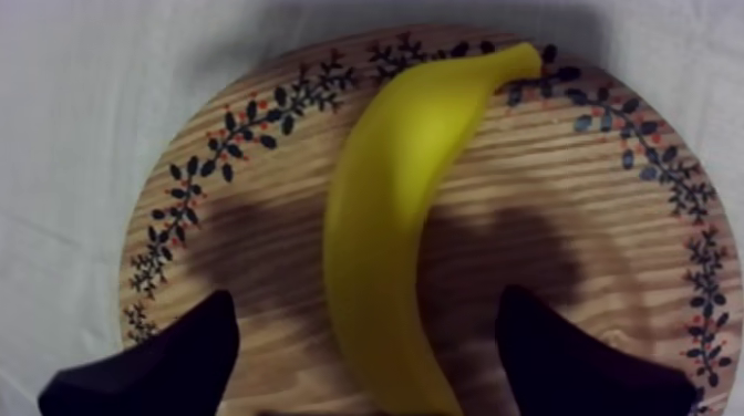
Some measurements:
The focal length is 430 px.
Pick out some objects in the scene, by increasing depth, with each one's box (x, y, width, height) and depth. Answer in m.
1. yellow banana: [323, 43, 217, 373]; 0.128 m
2. round wooden plate: [120, 25, 622, 390]; 0.149 m

